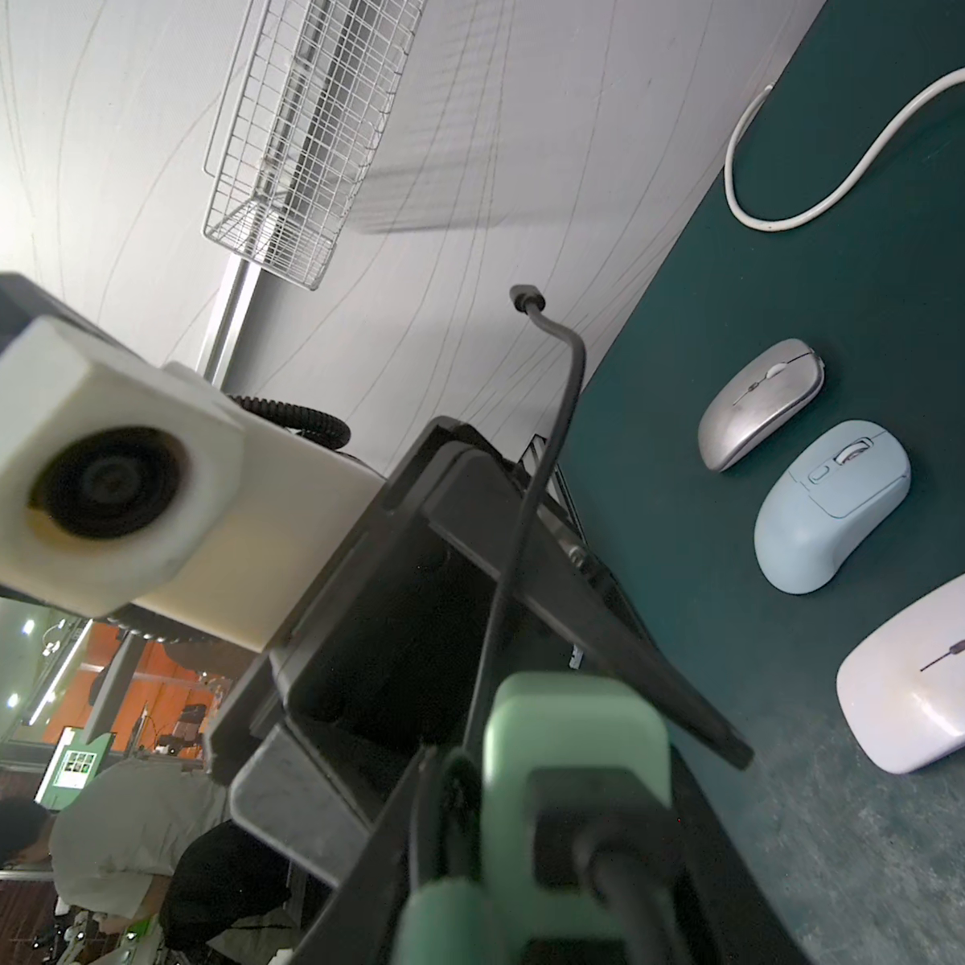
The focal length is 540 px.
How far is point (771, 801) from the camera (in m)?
0.318
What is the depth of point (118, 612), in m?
0.129
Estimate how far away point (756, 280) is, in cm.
48.5
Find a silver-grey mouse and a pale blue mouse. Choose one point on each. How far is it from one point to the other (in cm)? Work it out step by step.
Silver-grey mouse: pixel (774, 387), depth: about 39.3 cm
Pale blue mouse: pixel (843, 484), depth: about 31.3 cm
Gap across the image: about 6.4 cm
Depth gap = 39.3 - 31.3 = 8.0 cm
Total distance = sqrt(gap across the image^2 + depth gap^2) = sqrt(6.4^2 + 8.0^2) = 10.2 cm
